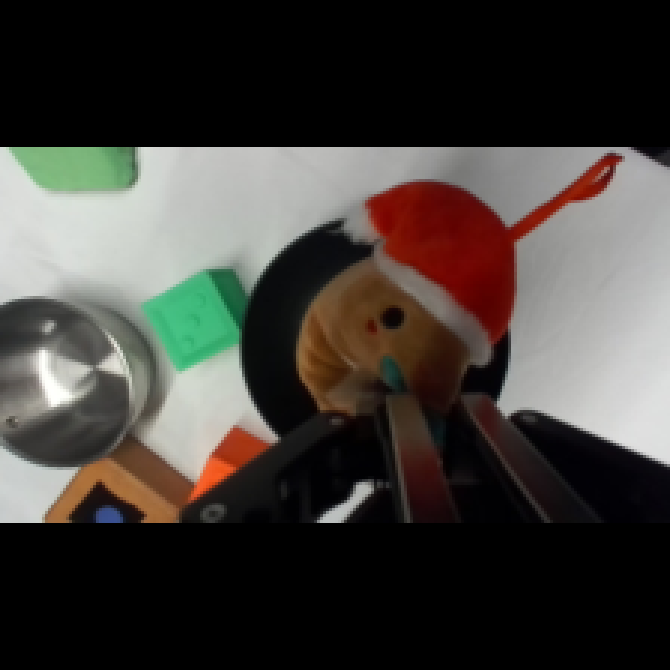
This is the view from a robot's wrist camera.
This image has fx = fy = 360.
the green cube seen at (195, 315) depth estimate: 253 mm.
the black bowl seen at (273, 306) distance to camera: 259 mm.
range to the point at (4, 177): 291 mm.
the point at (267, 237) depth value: 288 mm.
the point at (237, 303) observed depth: 269 mm.
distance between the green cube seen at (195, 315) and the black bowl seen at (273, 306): 54 mm.
